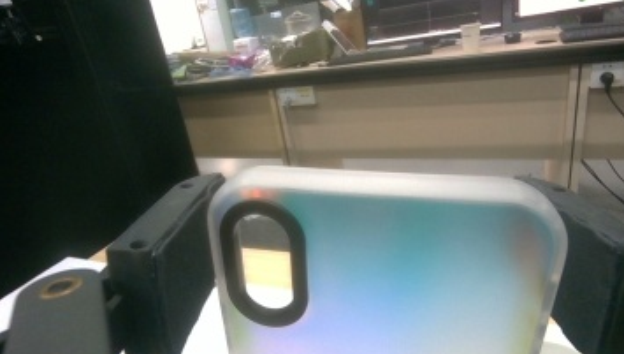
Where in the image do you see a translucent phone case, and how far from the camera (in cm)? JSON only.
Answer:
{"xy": [387, 282], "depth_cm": 8.0}

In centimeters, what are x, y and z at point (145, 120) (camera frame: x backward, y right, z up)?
(-145.0, -62.1, 21.1)

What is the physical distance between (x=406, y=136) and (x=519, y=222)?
5.223ft

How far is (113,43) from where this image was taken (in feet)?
4.444

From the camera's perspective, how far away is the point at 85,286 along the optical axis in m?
0.070

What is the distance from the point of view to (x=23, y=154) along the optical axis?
1.243 metres

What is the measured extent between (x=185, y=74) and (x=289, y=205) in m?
1.978

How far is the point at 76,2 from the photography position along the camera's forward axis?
129.1 centimetres

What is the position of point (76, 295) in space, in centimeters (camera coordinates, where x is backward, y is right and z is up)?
(-6.8, -4.0, -2.0)

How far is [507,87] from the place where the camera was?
1.373 meters

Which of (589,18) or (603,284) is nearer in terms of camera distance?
(603,284)

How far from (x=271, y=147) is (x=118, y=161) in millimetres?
670

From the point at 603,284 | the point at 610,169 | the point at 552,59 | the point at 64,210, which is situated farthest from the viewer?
the point at 610,169

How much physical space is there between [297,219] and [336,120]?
163.7cm

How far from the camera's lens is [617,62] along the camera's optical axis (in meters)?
1.163

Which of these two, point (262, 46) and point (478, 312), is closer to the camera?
point (478, 312)

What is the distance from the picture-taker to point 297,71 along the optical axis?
1.554 metres

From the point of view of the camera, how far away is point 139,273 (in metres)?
0.074
